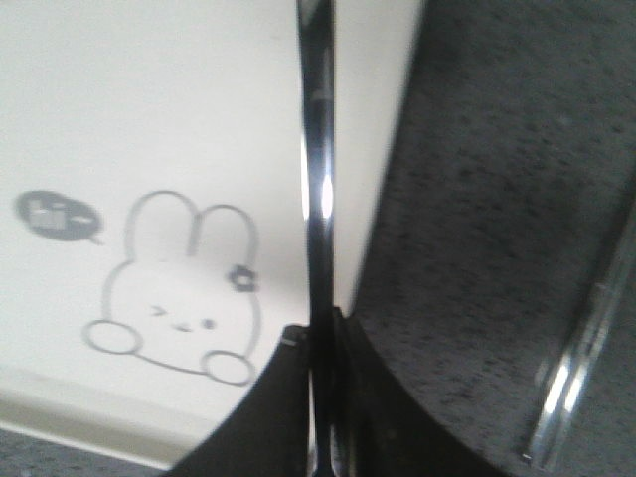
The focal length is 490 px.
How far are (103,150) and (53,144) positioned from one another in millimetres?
18

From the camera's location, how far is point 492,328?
19.7 centimetres

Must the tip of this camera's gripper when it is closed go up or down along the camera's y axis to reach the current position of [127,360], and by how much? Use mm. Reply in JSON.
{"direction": "down", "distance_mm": 22}

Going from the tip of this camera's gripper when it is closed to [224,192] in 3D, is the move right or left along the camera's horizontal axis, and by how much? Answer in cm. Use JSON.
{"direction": "left", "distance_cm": 3.8}

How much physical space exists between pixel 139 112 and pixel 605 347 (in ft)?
0.668

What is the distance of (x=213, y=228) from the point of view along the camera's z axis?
0.188 metres

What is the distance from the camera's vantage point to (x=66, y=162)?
0.602ft

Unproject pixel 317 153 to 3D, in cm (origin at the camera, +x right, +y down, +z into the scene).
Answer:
(0.0, -1.3, 8.7)

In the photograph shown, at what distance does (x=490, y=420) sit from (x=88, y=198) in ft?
0.602

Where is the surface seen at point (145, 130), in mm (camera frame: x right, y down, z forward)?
(-63, -36, 182)

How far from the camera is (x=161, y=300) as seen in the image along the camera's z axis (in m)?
0.193

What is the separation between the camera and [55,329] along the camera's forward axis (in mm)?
195

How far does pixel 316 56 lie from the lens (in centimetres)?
7.8

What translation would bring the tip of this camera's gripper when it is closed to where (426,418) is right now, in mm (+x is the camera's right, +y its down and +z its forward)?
(14, -3, -42)

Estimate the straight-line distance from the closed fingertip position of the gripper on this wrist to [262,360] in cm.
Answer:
8.7

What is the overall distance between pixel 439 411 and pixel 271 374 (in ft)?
0.456

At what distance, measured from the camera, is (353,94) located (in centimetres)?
17.9

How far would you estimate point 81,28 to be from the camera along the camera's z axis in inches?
6.88

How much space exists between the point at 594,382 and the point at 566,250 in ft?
0.187

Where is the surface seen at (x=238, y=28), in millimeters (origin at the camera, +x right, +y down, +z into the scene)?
(-27, -71, 175)

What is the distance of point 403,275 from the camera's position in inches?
7.61

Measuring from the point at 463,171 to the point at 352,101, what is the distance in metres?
0.050
